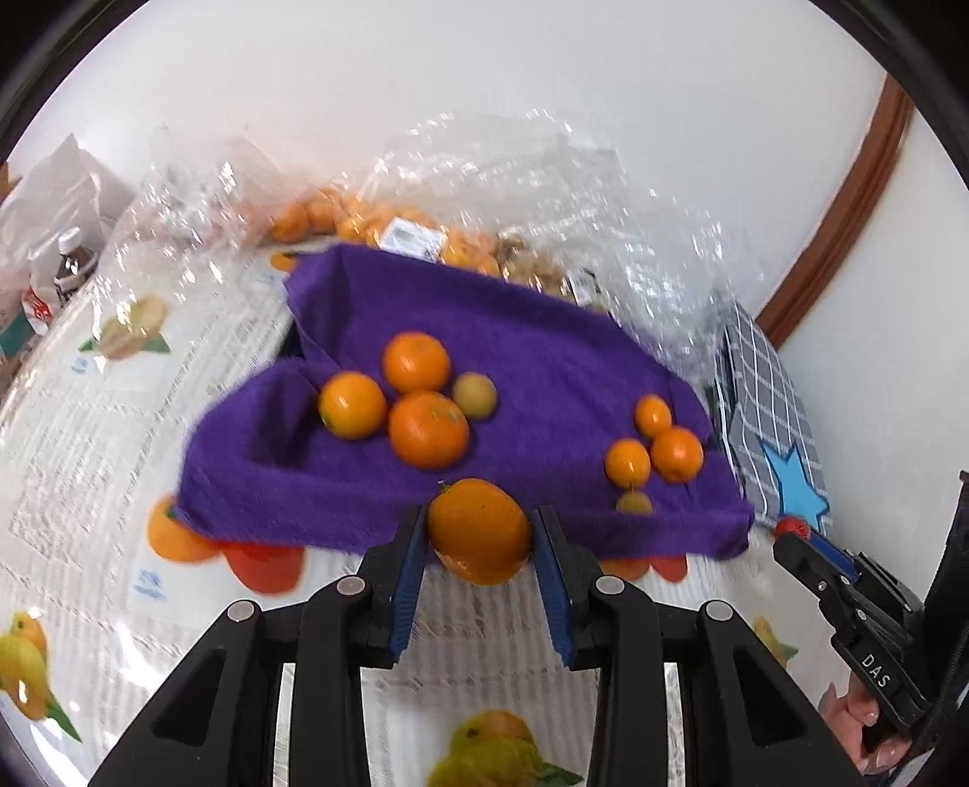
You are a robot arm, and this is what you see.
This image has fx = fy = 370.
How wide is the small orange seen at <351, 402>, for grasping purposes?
36 millimetres.
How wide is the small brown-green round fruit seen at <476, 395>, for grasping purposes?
27 millimetres.
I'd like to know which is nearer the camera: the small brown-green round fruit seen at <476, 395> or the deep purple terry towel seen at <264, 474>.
The deep purple terry towel.
